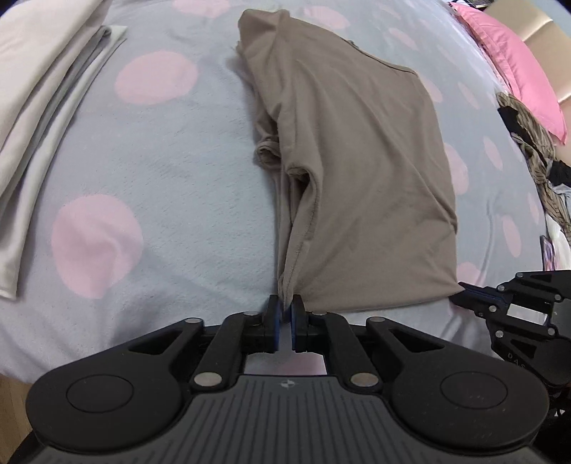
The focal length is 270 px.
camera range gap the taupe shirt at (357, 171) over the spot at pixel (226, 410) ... 0.139 metres
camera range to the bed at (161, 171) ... 0.157 metres
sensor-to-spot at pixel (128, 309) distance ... 0.129 metres
